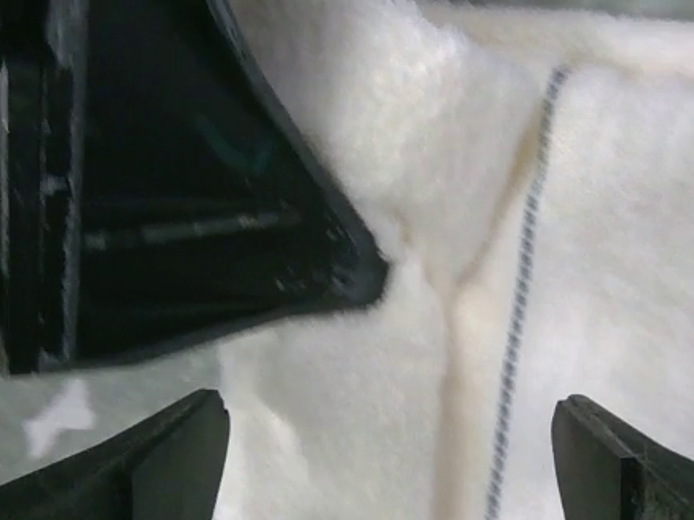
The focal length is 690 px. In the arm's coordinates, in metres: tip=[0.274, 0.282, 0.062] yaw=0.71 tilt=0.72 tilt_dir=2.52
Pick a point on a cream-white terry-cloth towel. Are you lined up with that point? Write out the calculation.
Cream-white terry-cloth towel: at (619, 177)
Going straight down, the gripper lands at: (412, 383)
Gap right in the picture ≈ 0.048 m
Gap up in the picture ≈ 0.050 m
Picture right, in the arm's axes = (cos(yaw), sin(yaw)) = (cos(0.71), sin(0.71)) = (0.758, 0.652)
Picture up, in the arm's axes = (-sin(yaw), cos(yaw)) = (-0.652, 0.758)
Move = gap right × picture right + gap up × picture up = 0.048 × (0.758, 0.652) + 0.050 × (-0.652, 0.758) = (0.004, 0.069) m
New position = tip + move = (0.274, 0.282) + (0.004, 0.069) = (0.278, 0.351) m
Distance to move = √(0.004² + 0.069²) = 0.069 m
Lined up (within 0.02 m)? 0.069 ≥ 0.02, so no
